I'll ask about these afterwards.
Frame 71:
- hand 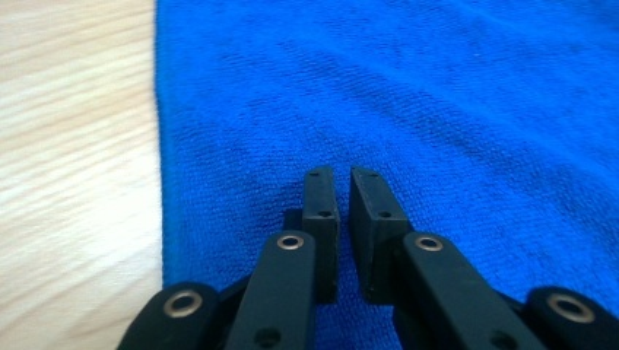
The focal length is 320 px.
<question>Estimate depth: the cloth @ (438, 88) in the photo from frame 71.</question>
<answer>approximately 17.7 cm</answer>
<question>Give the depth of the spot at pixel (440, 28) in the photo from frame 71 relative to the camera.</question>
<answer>approximately 19.8 cm</answer>
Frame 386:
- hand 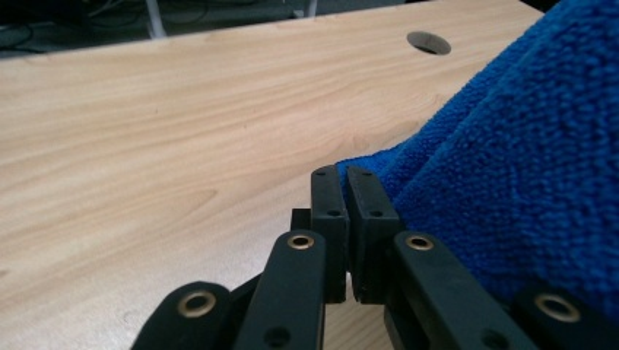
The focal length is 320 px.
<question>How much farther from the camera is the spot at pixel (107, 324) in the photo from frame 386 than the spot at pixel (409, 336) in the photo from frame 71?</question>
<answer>6.9 cm</answer>
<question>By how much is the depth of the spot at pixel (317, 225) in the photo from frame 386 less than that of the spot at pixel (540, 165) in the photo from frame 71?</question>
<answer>8.4 cm</answer>
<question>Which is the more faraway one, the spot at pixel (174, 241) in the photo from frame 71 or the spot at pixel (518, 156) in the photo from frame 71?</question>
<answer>the spot at pixel (518, 156) in the photo from frame 71</answer>
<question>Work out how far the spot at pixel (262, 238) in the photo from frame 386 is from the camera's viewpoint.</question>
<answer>approximately 17.0 cm</answer>
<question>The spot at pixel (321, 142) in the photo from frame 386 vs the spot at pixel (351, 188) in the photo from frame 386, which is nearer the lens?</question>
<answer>the spot at pixel (351, 188) in the photo from frame 386</answer>
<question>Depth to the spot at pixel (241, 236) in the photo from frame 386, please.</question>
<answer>approximately 16.9 cm</answer>
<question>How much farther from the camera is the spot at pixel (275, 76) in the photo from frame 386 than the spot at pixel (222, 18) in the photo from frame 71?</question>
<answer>9.0 cm</answer>
